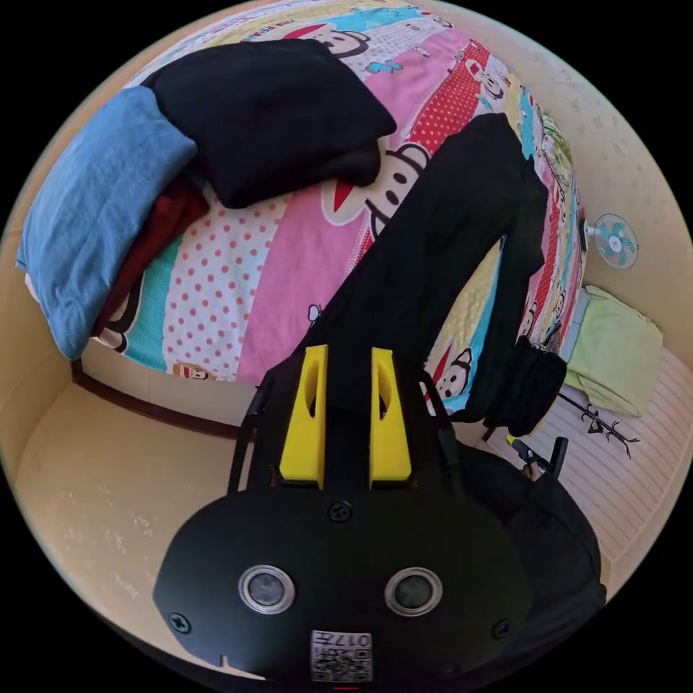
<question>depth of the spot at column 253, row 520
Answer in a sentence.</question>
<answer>From the look of it, the spot at column 253, row 520 is 1.6 inches from the camera.</answer>
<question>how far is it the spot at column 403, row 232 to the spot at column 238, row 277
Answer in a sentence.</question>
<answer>From the spot at column 403, row 232 to the spot at column 238, row 277 it is 9.4 inches.</answer>
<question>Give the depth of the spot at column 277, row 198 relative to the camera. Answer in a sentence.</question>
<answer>Relative to the camera, the spot at column 277, row 198 sits at a depth of 7.8 inches.</answer>
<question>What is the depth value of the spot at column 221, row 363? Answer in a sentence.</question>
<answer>The camera is separated from the spot at column 221, row 363 by 9.7 inches.</answer>
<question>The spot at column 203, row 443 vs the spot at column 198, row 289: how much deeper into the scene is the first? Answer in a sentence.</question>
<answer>Behind the spot at column 198, row 289, at a greater camera distance, sits the spot at column 203, row 443, by 23.3 inches.</answer>
